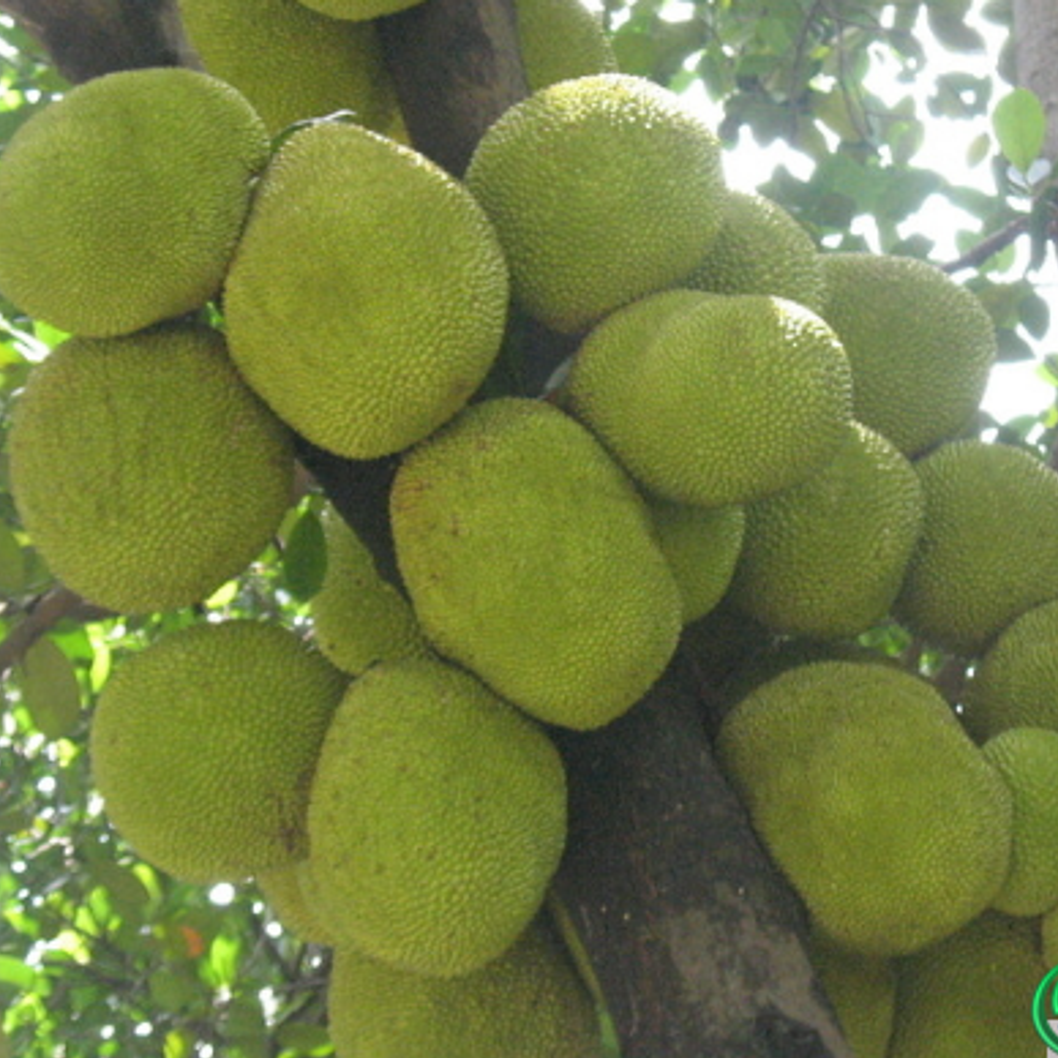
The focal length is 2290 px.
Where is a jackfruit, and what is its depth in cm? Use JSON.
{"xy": [364, 293], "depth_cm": 200.4}
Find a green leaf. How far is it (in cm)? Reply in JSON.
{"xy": [50, 688], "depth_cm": 272.3}
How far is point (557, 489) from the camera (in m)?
2.027
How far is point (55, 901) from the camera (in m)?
3.455
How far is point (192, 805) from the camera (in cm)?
207.3
